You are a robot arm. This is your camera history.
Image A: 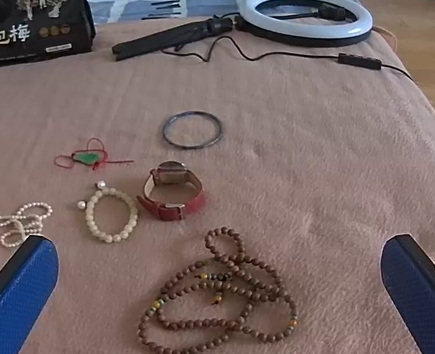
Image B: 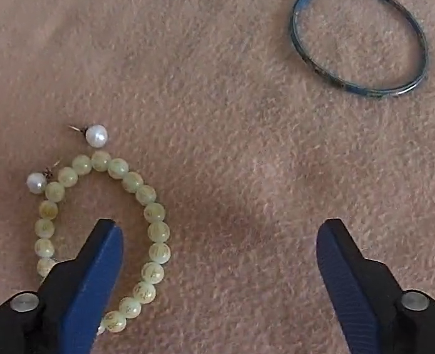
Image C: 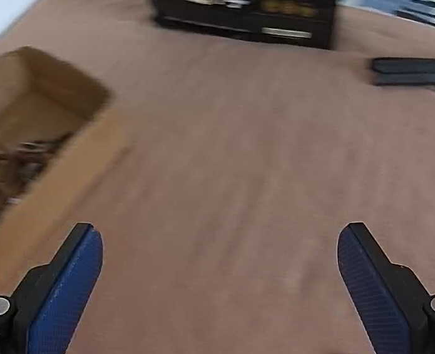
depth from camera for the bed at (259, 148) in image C Approx. 13.1in.
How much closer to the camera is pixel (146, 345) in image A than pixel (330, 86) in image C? 4.0in.
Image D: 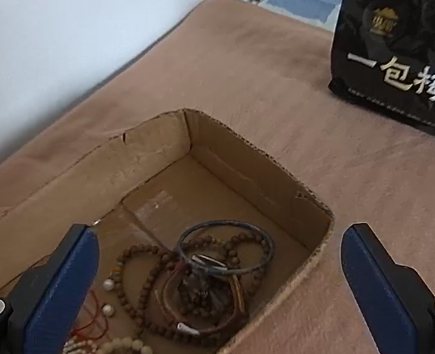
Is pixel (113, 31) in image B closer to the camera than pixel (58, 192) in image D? Yes.
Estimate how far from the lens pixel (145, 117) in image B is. Approx. 6.0in.
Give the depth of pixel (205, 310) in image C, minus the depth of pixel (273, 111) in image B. 4.0in.
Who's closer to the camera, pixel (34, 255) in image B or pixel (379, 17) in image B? Pixel (34, 255) in image B.
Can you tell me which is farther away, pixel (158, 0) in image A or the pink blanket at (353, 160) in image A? Pixel (158, 0) in image A.
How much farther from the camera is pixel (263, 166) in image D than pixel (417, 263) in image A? 7.6in.
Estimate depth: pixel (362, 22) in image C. Approx. 17.0in.
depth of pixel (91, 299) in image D Approx. 10.9in.
